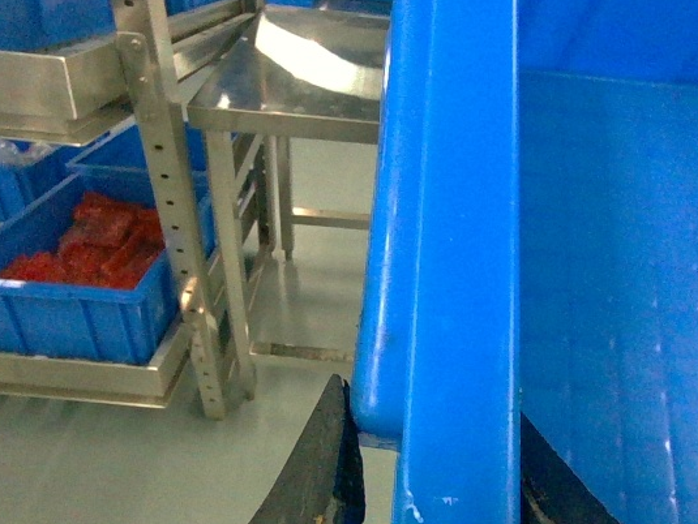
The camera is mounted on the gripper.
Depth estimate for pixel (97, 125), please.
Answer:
It's 0.715 metres away.
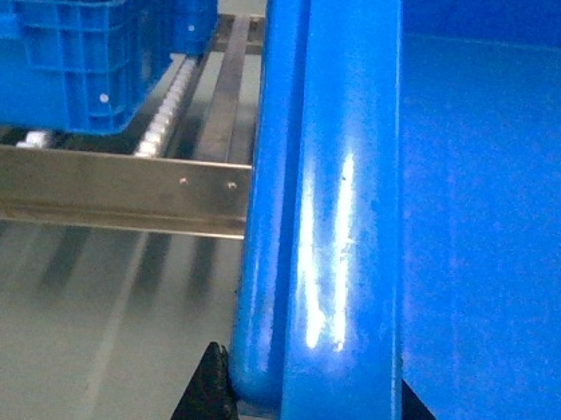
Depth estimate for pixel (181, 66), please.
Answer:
It's 1.027 metres away.
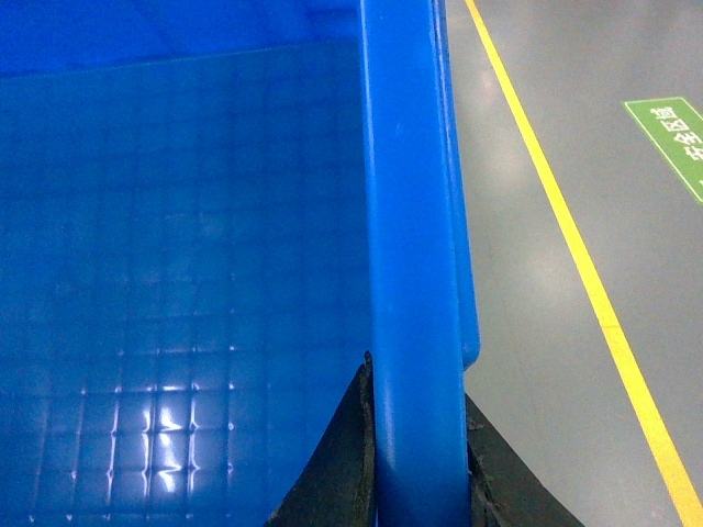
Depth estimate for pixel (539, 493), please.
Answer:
It's 0.064 metres away.
